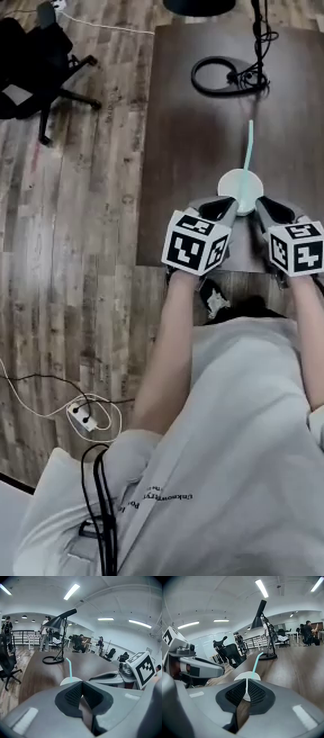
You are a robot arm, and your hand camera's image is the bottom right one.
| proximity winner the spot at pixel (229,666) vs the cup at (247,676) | the cup at (247,676) |
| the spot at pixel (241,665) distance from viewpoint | 1.6 feet |
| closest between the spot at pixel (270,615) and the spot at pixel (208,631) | the spot at pixel (270,615) |
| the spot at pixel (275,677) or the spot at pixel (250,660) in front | the spot at pixel (275,677) |
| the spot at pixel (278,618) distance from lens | 8.6 feet |
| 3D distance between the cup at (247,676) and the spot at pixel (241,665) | 0.9 feet |
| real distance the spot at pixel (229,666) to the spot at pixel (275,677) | 8.0 feet |
